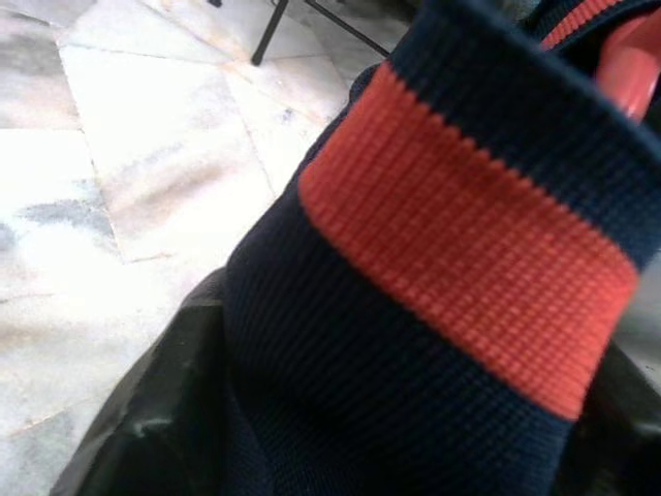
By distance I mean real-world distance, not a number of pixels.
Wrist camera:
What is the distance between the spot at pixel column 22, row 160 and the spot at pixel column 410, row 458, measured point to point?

about 90.8 centimeters

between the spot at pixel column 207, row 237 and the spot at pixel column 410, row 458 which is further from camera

the spot at pixel column 207, row 237

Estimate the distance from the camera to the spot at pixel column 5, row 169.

about 72.6 centimeters

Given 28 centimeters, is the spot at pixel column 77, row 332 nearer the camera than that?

no

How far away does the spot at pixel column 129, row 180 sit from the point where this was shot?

about 79.4 centimeters

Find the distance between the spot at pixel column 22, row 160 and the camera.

about 74.2 centimeters

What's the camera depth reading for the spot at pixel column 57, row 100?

about 81.0 centimeters

